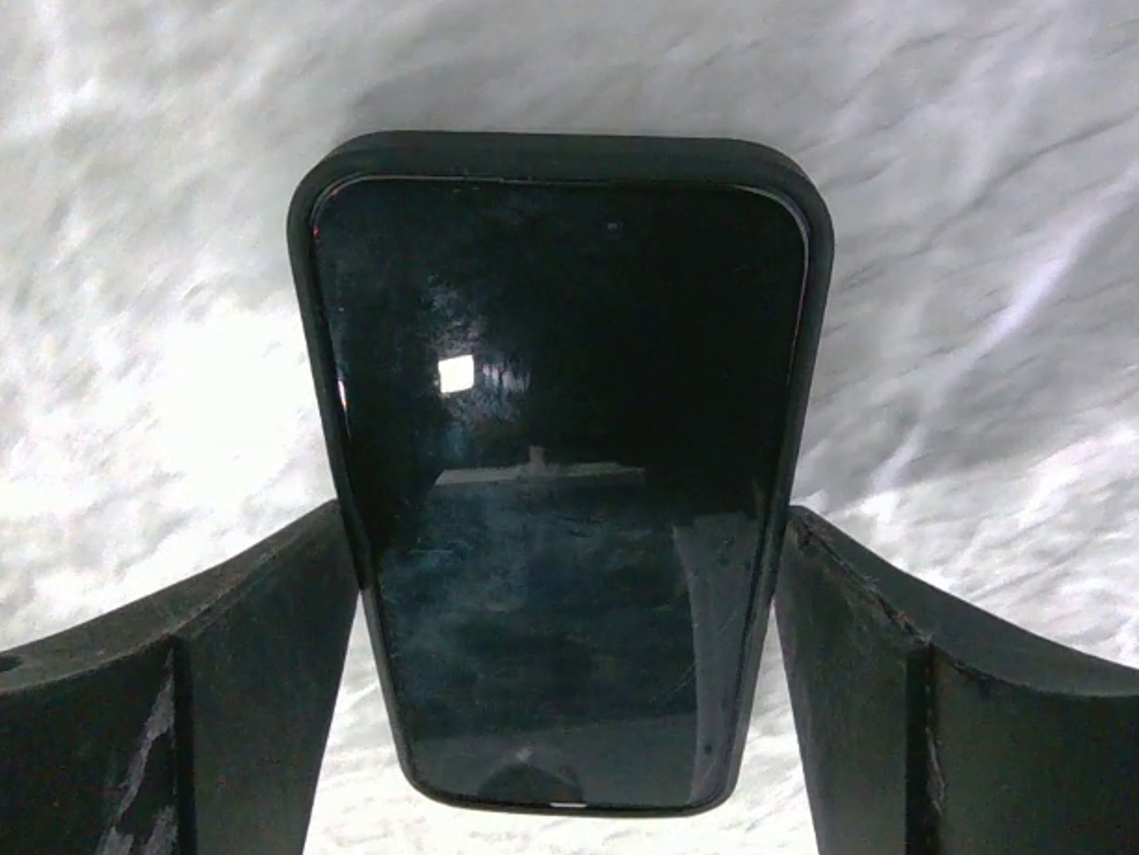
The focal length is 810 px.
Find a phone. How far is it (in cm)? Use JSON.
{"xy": [562, 287], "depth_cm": 11.3}
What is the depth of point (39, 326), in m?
0.13
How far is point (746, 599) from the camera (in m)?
0.14
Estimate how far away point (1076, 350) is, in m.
0.13
